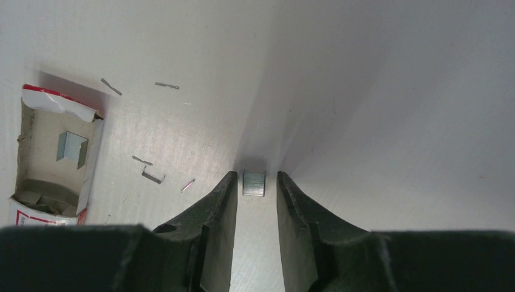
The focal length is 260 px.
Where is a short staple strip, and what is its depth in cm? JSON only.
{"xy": [254, 184], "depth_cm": 15.3}
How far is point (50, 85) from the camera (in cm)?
13.7
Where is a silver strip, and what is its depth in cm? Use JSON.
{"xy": [72, 148], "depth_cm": 15.0}
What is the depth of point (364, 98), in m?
0.132
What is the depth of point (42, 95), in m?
0.129
